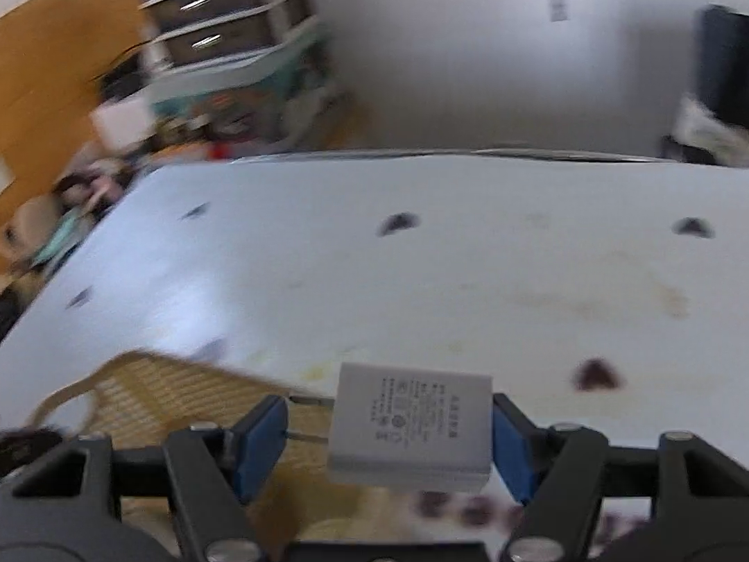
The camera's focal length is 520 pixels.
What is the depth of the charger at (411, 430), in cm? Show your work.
Physical size ≈ 3.1 cm
Edge pixels: (406, 490), (417, 369)
Apparent size = sqrt((417 - 406)^2 + (490 - 369)^2) = 121 px
Distance from the camera = focal length * physical size / apparent size = 520 * 3.1 / 121 = 13.3 cm
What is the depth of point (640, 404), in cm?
28.0
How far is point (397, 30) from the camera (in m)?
1.080
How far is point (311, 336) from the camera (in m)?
0.382
